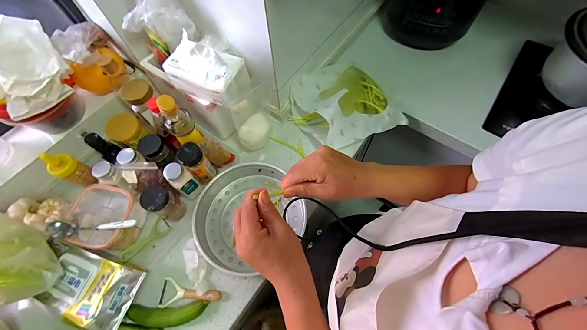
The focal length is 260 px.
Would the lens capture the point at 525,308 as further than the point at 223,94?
No

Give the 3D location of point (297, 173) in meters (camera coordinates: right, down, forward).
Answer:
(0.005, 0.011, 0.325)

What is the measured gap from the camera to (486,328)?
0.578 ft

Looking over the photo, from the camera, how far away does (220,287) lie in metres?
0.582

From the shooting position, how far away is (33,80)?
540 mm

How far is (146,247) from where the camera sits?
626 millimetres

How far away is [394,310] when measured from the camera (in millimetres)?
252

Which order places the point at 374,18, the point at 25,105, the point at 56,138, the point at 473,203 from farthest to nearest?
1. the point at 374,18
2. the point at 56,138
3. the point at 25,105
4. the point at 473,203

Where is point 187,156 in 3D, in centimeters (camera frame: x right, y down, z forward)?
(-23.7, -2.0, 57.3)

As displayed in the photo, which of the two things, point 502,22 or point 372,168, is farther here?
point 502,22

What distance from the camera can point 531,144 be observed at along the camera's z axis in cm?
23.9

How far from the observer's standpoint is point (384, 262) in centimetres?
30.5

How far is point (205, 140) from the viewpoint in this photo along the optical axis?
639mm

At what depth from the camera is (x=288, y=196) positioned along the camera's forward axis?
1.098ft

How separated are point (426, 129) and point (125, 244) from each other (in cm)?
86.7

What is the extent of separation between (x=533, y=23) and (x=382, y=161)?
674 millimetres

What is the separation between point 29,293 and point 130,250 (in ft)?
0.585

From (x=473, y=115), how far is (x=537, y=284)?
28.66 inches

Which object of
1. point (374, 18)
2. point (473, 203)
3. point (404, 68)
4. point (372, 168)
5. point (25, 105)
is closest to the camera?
point (473, 203)

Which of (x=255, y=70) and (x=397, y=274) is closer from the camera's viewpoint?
(x=397, y=274)

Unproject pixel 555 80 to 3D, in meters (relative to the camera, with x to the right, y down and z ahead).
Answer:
(0.686, -0.222, 0.672)

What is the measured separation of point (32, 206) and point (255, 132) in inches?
22.05

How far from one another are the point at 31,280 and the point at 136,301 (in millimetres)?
195
